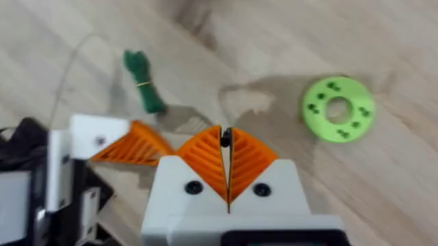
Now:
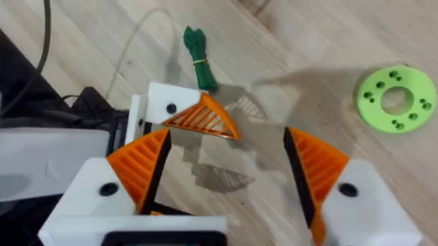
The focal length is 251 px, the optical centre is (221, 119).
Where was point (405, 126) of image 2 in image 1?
[351, 135]
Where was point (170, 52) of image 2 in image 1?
[113, 77]
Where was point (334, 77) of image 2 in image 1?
[279, 91]
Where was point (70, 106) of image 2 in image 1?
[8, 141]
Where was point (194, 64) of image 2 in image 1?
[138, 87]
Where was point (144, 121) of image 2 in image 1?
[71, 159]
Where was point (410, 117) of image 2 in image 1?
[354, 125]
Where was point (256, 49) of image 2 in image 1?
[200, 68]
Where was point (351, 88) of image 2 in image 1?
[296, 100]
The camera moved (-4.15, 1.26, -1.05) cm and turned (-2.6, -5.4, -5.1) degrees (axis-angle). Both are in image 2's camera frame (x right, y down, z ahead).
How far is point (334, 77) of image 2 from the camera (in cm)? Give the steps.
Same point in image 1: (279, 91)
Lens distortion: small
Without the rotation = (279, 91) rotated by (2.6, 5.4, 5.1) degrees = (308, 85)
Shift in x = 308 - 334 = -26 px
Pixels from centre = 308 - 221 = 87 px
Depth = (focal length * move right - pixels from centre * move ahead) / shift = (251 * (-4.15) - 87 * (-1.05)) / (-26) = (-1041.65 - (-91.35)) / (-26) = -950.3 / (-26) = 36.5 cm
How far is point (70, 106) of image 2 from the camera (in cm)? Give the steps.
Same point in image 1: (8, 141)
Lens distortion: small
Without the rotation = (8, 141) rotated by (2.6, 5.4, 5.1) degrees = (45, 112)
Shift in x = 45 - 70 = -25 px
Pixels from centre = 45 - 221 = -176 px
Depth = (focal length * move right - pixels from centre * move ahead) / shift = (251 * (-4.15) - (-176) * (-1.05)) / (-25) = (-1041.65 - 184.8) / (-25) = -1226.45 / (-25) = 49.1 cm
